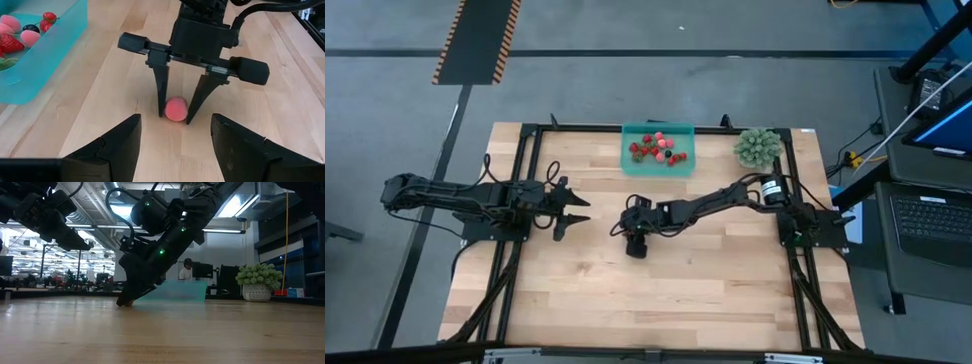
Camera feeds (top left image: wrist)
<question>How long is a straight line from the fingertips to the round pink berry at (175,109) (inches)? Round it. Write numbers in words.</question>
<answer>six inches</answer>
